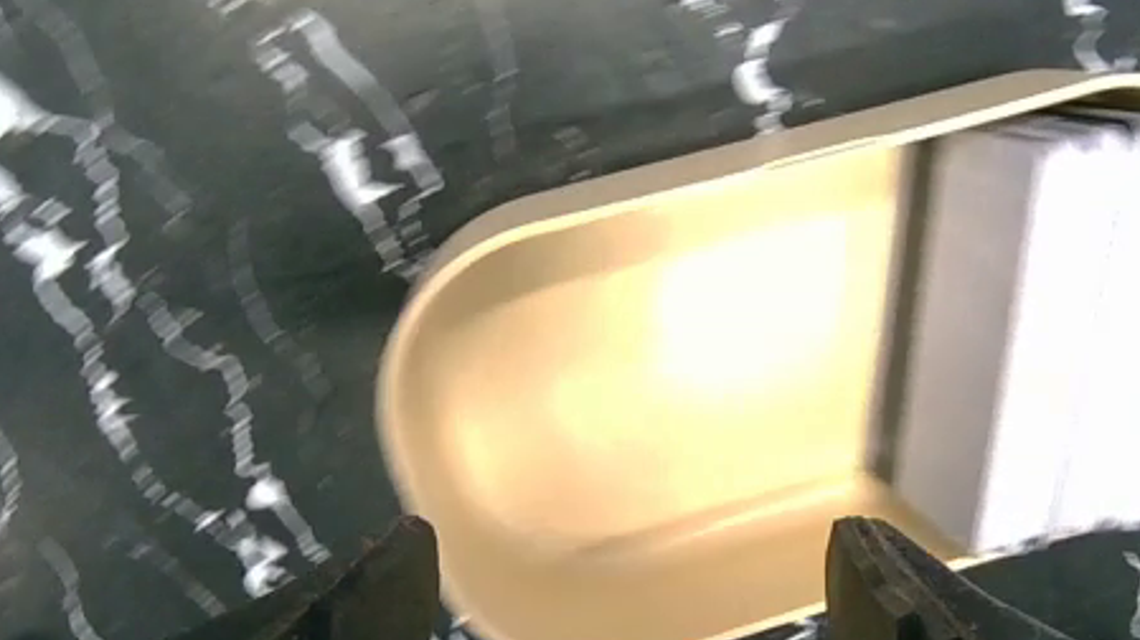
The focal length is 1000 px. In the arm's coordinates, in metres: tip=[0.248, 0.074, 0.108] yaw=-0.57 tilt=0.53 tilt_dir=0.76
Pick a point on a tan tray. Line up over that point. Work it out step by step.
Tan tray: at (628, 377)
Where the gripper would land: (584, 354)
Error right in the image ≈ 0.010 m
Error up in the image ≈ -0.007 m
Image right, in the arm's axes = (cos(yaw), sin(yaw)) = (cos(-0.57), sin(-0.57)) = (0.842, -0.540)
Image up, in the arm's axes = (-sin(yaw), cos(yaw)) = (0.540, 0.842)
Move = error right · image right + error up · image up = 0.010 · (0.842, -0.540) + (-0.007) · (0.540, 0.842) = (0.005, -0.011) m
Target = tip + move = (0.248, 0.074) + (0.005, -0.011) = (0.253, 0.063) m
Length of the move = √(0.005² + (-0.011)²) = 0.012 m
Already lined up (within 0.02 m)? 0.012 < 0.02, so yes
